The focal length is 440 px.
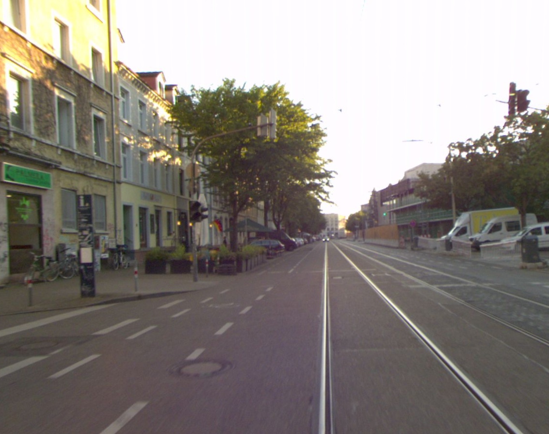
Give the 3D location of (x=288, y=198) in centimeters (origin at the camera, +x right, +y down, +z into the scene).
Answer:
(215, -205, 5288)

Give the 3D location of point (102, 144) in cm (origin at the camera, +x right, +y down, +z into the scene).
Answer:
(-797, -340, 2251)

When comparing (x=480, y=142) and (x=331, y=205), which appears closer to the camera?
(x=480, y=142)

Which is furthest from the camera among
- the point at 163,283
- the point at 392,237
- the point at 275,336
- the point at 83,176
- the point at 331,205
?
the point at 331,205

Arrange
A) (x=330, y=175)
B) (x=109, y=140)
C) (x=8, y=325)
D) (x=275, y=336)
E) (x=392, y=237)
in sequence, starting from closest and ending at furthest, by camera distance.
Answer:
(x=275, y=336) < (x=8, y=325) < (x=109, y=140) < (x=330, y=175) < (x=392, y=237)

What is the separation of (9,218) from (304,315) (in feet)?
43.7

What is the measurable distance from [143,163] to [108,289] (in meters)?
13.8

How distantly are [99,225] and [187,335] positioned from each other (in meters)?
15.7

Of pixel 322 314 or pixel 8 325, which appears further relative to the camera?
pixel 8 325

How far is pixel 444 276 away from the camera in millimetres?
15554

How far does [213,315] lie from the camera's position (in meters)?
9.78

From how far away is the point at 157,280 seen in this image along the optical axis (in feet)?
58.7

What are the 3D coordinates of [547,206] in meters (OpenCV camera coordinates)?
(28.20, -1.15, 42.26)

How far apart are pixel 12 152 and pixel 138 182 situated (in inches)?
426

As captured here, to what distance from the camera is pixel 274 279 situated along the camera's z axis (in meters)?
17.9

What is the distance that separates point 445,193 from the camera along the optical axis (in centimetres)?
4137

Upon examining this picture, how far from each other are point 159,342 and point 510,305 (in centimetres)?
725

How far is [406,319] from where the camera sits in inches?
321

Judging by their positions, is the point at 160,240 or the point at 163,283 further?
the point at 160,240

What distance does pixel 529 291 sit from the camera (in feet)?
36.3

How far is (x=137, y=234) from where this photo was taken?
1018 inches

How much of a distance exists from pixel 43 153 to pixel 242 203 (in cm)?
1339

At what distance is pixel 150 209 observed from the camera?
90.8ft
